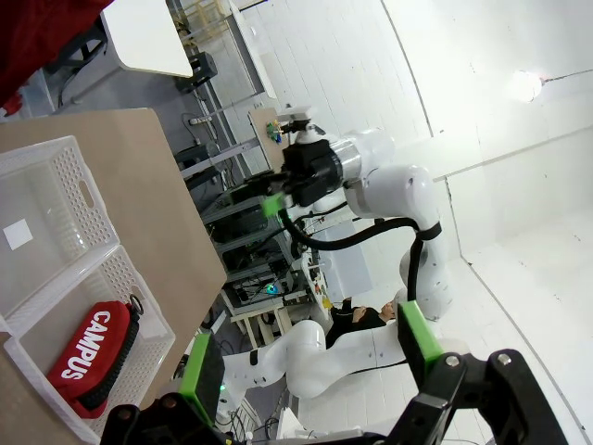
Seen from the camera, the spot at (294,82) lies at a depth of 371 cm.
The pouch near (96,357) appears at a camera distance of 41 cm.
The spot at (223,325) appears at a camera distance of 269 cm.
Between the spot at (502,67) and the spot at (31,193), the one lying at greater depth is the spot at (502,67).
By my estimate, the spot at (61,169) is 48 cm from the camera.
Measured from the camera, the spot at (555,133) is 336 cm away.
By my estimate, the spot at (58,382) is 34 cm from the camera.
